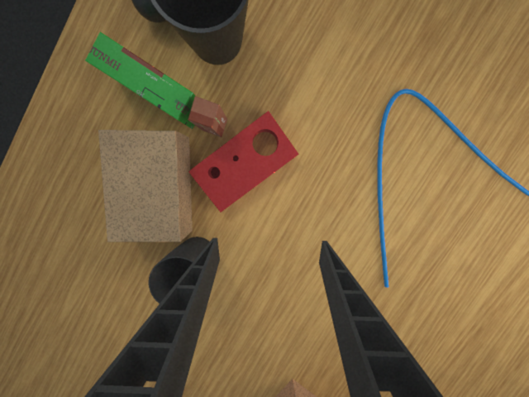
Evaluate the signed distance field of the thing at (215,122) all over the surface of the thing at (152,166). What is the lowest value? 0.018 m.
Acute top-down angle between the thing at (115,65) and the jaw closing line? 31°.
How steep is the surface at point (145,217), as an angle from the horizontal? 0°.
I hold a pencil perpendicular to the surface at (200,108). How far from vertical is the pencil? 0°.
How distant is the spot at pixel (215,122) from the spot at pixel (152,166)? 0.077 m.
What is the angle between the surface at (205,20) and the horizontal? 0°.
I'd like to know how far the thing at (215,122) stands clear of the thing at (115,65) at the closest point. 0.006 m.
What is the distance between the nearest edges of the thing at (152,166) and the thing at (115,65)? 0.010 m.
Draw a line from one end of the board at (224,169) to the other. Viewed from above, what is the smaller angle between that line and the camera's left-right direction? 37°.
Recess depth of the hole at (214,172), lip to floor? 0.016 m.
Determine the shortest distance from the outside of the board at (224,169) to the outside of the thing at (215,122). 0.011 m.
